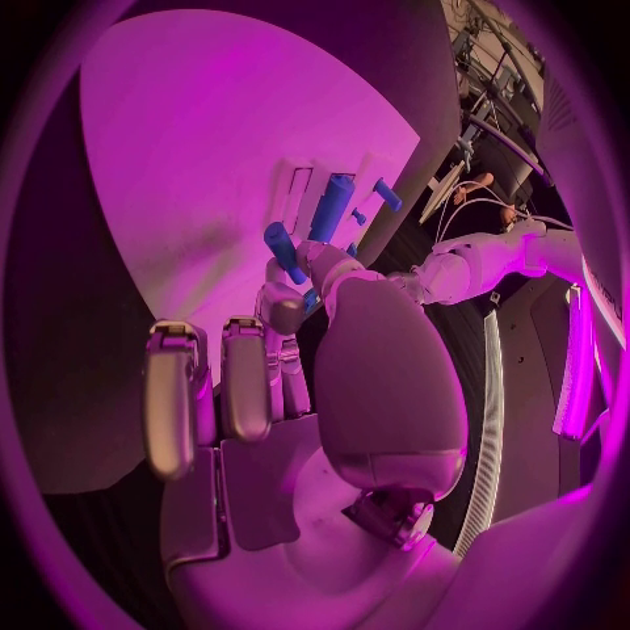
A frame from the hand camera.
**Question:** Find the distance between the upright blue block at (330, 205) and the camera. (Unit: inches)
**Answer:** 5.5

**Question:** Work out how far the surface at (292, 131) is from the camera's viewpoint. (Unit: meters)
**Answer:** 0.093

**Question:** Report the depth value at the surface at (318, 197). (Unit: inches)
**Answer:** 5.4

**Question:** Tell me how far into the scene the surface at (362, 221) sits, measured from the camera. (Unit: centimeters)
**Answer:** 22.2

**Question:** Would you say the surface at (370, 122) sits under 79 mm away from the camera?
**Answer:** No.

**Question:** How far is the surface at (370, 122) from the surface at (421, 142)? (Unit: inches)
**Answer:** 8.6

